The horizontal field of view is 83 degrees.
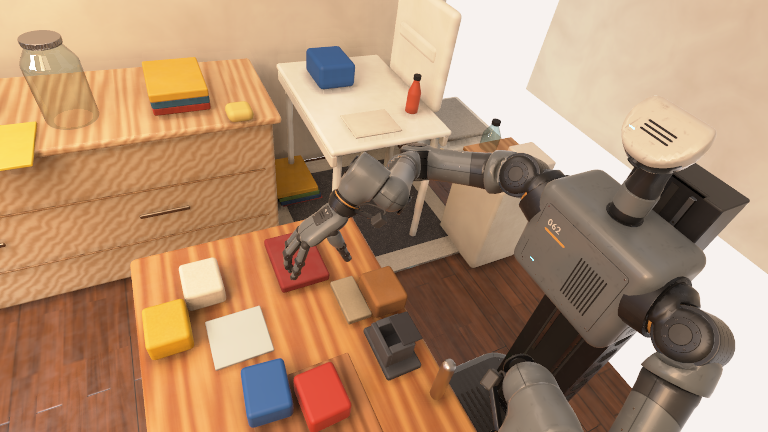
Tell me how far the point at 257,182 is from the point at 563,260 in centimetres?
147.4

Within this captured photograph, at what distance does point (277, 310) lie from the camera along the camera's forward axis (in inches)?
42.38

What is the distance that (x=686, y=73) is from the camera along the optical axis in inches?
108.15

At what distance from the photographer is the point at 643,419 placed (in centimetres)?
70.4

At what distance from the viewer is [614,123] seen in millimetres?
3272

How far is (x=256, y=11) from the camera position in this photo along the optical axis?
6.896ft

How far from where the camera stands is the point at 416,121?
6.451 ft

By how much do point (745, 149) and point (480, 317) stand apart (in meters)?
1.93

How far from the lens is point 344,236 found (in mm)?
1283

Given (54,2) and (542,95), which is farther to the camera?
(542,95)

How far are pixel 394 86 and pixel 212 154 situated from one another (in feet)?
3.09

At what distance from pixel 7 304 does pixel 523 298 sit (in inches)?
92.57

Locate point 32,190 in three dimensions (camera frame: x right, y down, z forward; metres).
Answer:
(-1.269, -0.092, 1.568)

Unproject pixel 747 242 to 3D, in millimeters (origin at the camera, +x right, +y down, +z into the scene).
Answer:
(2220, 162, 2653)

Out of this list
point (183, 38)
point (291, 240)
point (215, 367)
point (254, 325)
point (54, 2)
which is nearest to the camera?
point (291, 240)

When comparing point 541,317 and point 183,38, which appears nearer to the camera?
point 541,317

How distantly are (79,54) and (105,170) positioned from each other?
0.66 meters

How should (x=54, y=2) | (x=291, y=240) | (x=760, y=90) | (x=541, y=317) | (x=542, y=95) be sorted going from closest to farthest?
(x=291, y=240) < (x=541, y=317) < (x=54, y=2) < (x=760, y=90) < (x=542, y=95)

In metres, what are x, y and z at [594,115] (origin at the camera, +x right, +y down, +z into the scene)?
(1.653, -0.789, 3.411)

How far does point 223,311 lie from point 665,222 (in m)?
0.98

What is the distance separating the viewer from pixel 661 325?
0.72 m

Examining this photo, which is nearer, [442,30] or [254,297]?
[254,297]

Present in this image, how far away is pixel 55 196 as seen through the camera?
1620mm
